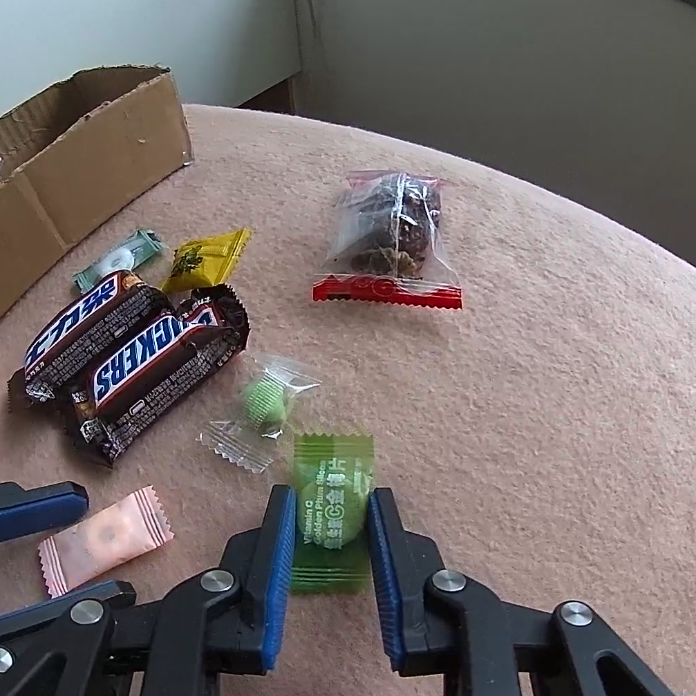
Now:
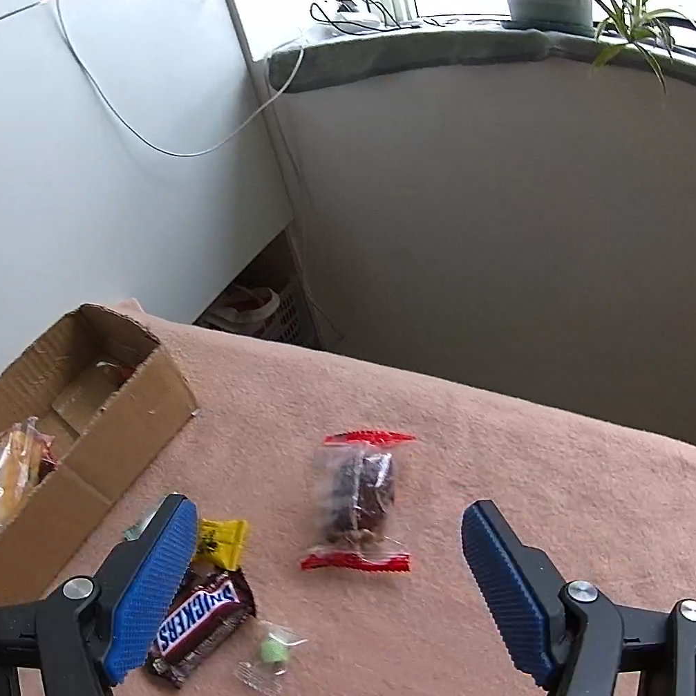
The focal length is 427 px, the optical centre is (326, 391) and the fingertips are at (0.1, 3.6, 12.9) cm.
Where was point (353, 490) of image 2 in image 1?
[393, 204]
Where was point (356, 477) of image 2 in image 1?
[398, 190]
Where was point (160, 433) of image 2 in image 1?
[143, 173]
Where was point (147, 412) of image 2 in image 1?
[137, 139]
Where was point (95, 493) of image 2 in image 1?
[52, 231]
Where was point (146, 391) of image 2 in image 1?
[143, 113]
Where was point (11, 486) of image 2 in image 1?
out of view
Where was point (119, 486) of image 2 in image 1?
[80, 230]
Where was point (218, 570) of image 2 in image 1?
[196, 294]
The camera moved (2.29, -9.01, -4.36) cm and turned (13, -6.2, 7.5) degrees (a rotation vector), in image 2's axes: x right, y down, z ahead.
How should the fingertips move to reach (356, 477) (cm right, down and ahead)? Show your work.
In image 1: (398, 190)
Lens distortion: too large to triangulate
Estimated depth ≈ 20.9 cm
Right of the camera = (x - centre x) × depth / focal length = (356 - 326) × 20.9 / 427 = 1.5 cm
Down from the camera = (y - centre y) × depth / focal length = (477 - 391) × 20.9 / 427 = 4.2 cm
Offset = (right, down, depth) - fingertips = (1.5, 4.2, 20.9) - (0.1, 3.6, 12.9) = (1.4, 0.6, 8.0) cm
Between the fingers? no
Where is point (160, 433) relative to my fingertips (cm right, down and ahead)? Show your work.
In image 1: (143, 173)
Lens distortion: too large to triangulate
Estimated depth ≈ 27.8 cm
Right of the camera ≈ -11.5 cm
Down from the camera ≈ 2.8 cm
Offset = (right, down, depth) - fingertips = (-11.5, 2.8, 27.8) - (0.1, 3.6, 12.9) = (-11.6, -0.8, 14.9) cm
Between the fingers? no
